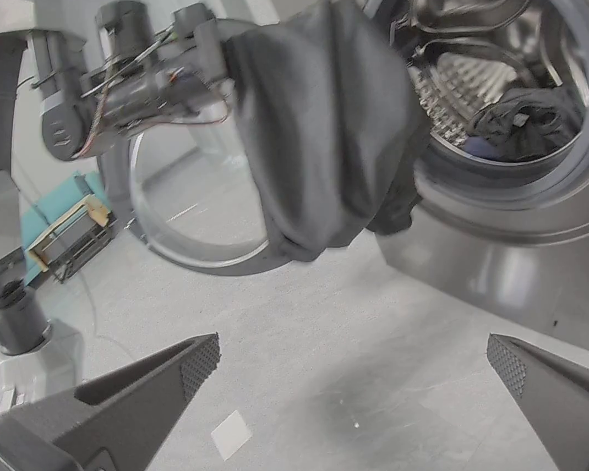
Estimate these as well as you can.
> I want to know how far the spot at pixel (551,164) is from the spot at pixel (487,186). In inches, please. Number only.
3.7
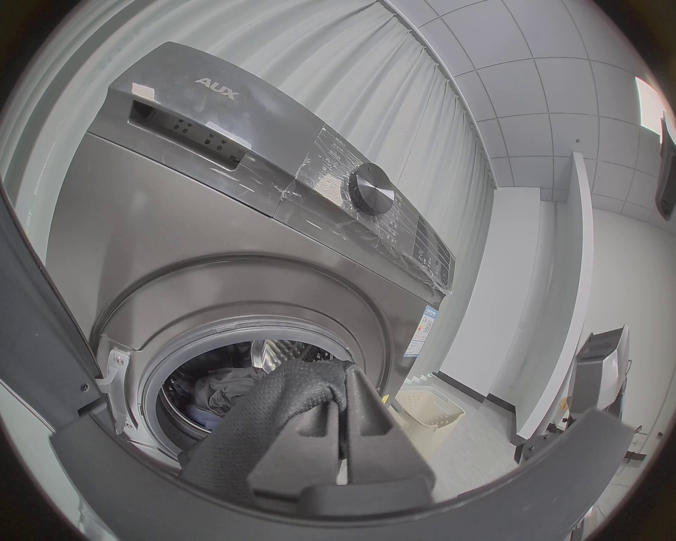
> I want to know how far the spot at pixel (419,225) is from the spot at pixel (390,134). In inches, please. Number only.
38.0
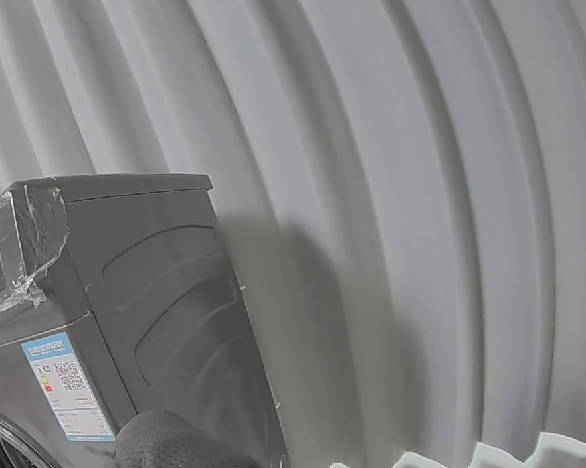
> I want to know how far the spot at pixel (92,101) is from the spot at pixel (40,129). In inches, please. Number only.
8.2
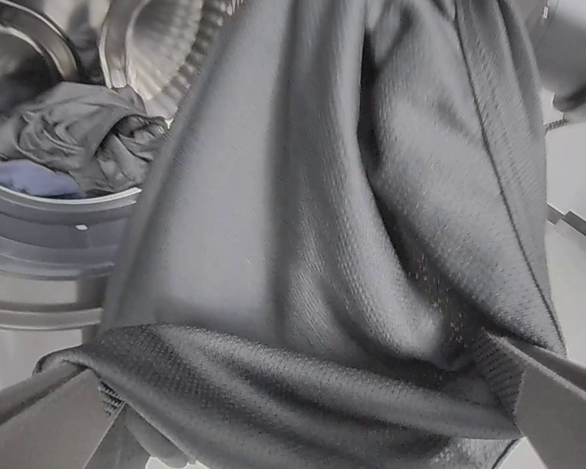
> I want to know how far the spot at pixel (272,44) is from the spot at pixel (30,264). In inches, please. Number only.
10.6
